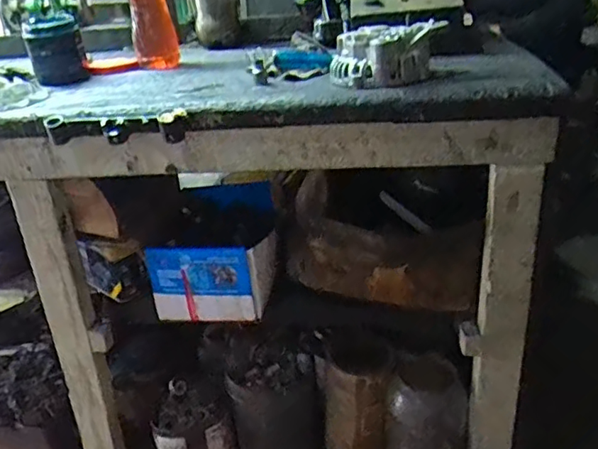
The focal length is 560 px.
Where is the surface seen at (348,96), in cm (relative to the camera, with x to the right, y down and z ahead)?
(6.6, -17.0, 74.9)

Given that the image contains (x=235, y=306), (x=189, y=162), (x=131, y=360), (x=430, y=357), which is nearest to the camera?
(x=189, y=162)

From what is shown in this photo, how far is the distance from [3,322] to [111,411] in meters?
0.568

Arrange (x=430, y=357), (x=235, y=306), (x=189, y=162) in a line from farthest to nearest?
(x=430, y=357) → (x=235, y=306) → (x=189, y=162)

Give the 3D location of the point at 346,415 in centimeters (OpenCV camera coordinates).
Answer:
(8.9, 35.8, 105.6)

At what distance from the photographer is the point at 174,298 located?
38.65 inches

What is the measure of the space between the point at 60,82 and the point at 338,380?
73.8cm

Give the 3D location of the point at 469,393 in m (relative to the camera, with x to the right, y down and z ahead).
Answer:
(0.304, 0.299, 1.001)

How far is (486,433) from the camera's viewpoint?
0.996 meters

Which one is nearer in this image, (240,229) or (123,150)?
(123,150)

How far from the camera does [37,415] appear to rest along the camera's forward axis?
1103 millimetres

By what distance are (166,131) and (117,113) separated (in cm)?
8.7

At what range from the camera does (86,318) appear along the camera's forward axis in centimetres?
97.2

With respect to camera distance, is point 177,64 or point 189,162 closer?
point 189,162

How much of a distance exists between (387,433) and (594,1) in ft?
5.973

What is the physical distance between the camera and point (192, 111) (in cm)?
76.6

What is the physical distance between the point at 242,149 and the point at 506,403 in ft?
2.038

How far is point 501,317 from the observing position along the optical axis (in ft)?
2.884

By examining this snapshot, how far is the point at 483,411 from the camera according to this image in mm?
979

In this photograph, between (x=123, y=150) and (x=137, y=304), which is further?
(x=137, y=304)

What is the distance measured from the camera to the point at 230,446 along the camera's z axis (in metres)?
1.083

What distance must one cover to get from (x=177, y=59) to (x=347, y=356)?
0.704 meters

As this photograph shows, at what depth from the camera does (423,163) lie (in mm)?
803
